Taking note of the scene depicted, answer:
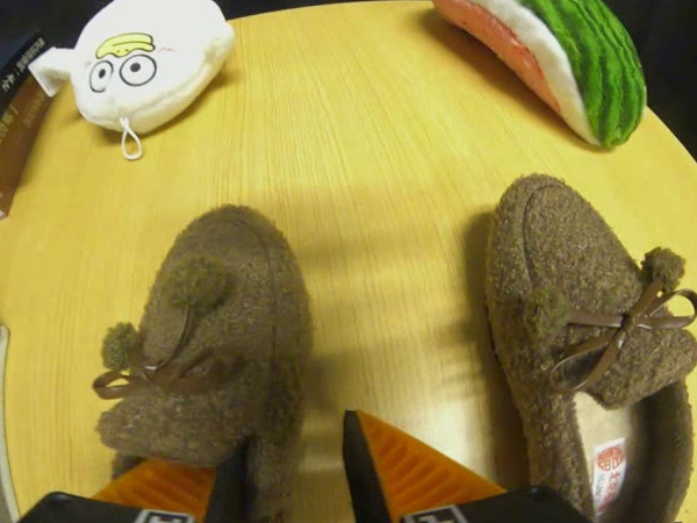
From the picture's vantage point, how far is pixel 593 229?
0.495 feet

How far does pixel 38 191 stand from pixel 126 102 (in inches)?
5.73

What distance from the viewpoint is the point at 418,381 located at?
0.179 metres

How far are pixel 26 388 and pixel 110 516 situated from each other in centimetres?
20.9

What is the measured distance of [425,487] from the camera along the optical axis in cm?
8.7

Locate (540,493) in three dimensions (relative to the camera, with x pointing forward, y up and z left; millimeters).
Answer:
(68, -64, -50)

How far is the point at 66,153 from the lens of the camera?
0.295 m

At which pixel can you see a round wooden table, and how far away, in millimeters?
(360,123), 276 millimeters

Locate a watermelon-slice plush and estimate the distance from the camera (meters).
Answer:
(552, 42), 0.206 meters

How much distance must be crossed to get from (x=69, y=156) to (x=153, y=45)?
0.162m

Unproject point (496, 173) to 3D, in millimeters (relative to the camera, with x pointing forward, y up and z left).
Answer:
(245, 69, -104)

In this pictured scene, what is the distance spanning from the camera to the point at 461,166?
0.815 feet

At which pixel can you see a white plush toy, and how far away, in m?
(151,61), 0.229 m

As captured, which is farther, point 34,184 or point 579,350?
point 34,184

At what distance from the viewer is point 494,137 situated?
0.862 ft

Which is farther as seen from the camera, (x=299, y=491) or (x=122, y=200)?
(x=122, y=200)

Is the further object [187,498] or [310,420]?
[310,420]

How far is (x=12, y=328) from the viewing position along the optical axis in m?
0.201

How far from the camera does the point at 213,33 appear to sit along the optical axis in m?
0.256

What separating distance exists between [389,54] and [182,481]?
413mm
